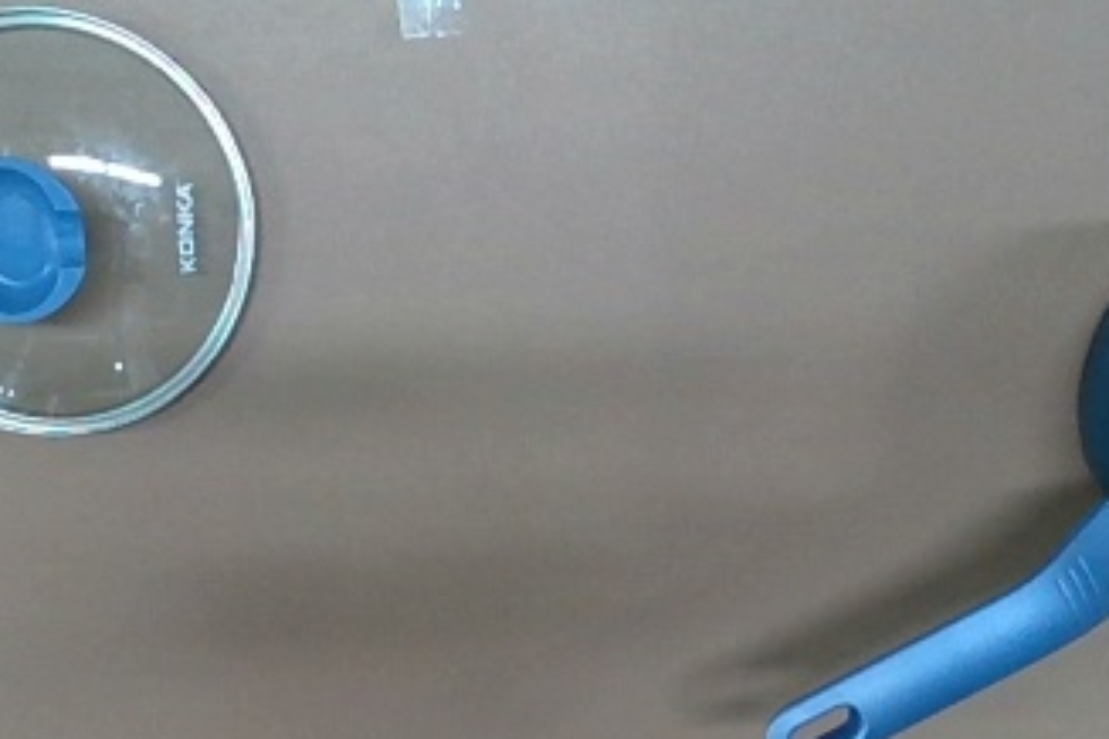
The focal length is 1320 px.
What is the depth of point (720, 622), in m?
0.58
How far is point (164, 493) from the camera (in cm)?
56.3
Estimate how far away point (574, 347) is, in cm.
54.7
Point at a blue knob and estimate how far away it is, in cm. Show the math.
Location: (8, 215)
Opposite edges: (2, 156), (19, 325)
Size in the image = √((19 − 2)² + (325 − 156)²) = 170 px
Physical size ≈ 6.2 cm
Depth = focal length × physical size / size in the image = 1320 × 6.2 / 170 = 48.1 cm
